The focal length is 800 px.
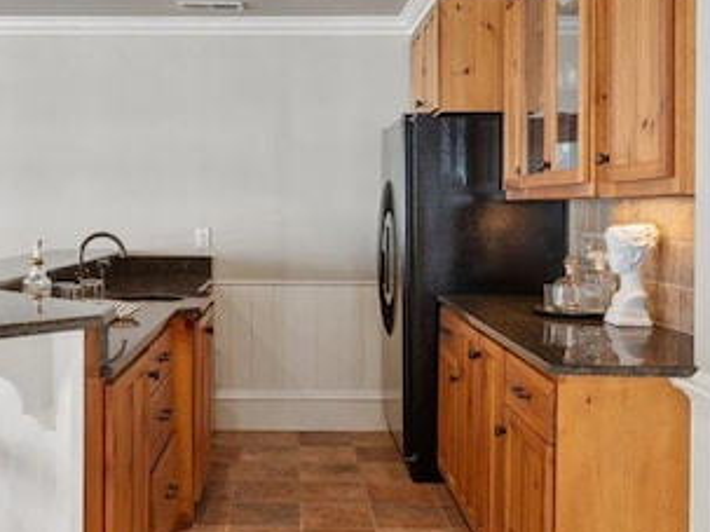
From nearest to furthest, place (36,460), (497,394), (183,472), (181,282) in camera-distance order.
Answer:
(36,460)
(497,394)
(183,472)
(181,282)

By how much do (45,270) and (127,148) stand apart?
160 centimetres

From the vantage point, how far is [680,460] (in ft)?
7.19

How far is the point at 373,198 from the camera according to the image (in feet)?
15.2

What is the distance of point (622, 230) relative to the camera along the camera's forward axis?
2618mm

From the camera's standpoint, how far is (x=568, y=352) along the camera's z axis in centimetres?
226

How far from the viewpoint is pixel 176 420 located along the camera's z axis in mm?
3051

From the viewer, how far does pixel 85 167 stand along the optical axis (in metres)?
4.50

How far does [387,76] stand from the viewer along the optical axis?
4.60 meters

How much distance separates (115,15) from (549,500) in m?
3.44

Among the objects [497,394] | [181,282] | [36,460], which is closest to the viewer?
[36,460]

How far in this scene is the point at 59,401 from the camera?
74.3 inches

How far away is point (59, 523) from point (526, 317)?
1.71 metres

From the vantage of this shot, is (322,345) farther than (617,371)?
Yes

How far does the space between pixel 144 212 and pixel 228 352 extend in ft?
3.10

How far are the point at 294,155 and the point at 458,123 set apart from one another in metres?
1.27

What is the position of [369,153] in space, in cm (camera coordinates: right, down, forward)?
(7, -66, 462)

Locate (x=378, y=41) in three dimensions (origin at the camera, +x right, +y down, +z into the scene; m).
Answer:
(0.13, -1.30, 4.58)

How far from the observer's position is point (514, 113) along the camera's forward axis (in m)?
3.38

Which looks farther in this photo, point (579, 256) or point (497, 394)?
point (579, 256)

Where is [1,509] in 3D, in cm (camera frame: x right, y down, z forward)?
(-91, 62, 204)

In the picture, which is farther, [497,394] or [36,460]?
[497,394]

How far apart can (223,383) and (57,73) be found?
2026mm
